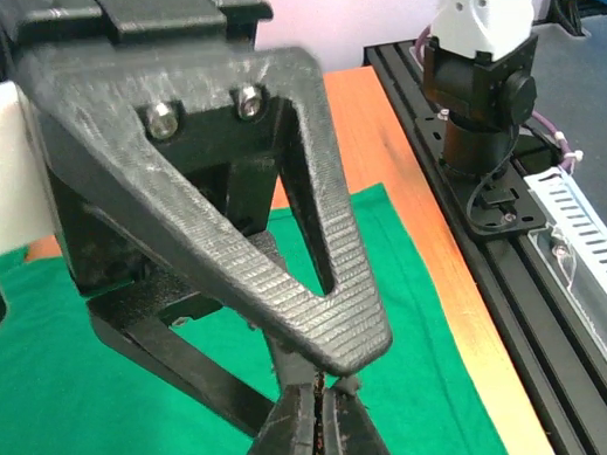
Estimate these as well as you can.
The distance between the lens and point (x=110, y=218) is 95 millimetres.
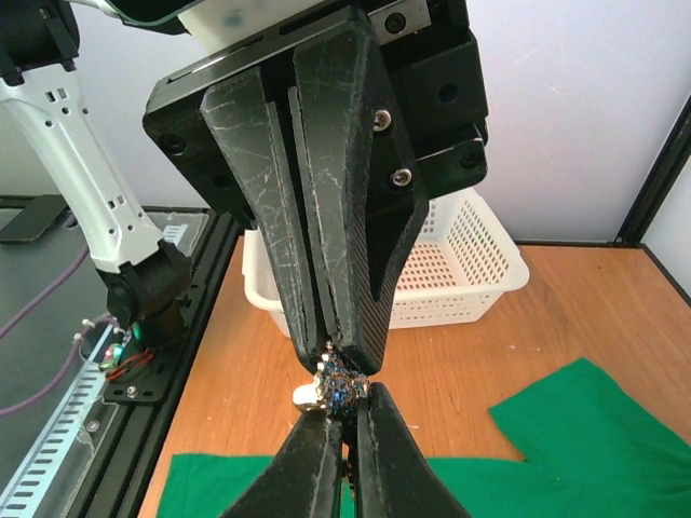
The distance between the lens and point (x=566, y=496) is 416 millimetres.
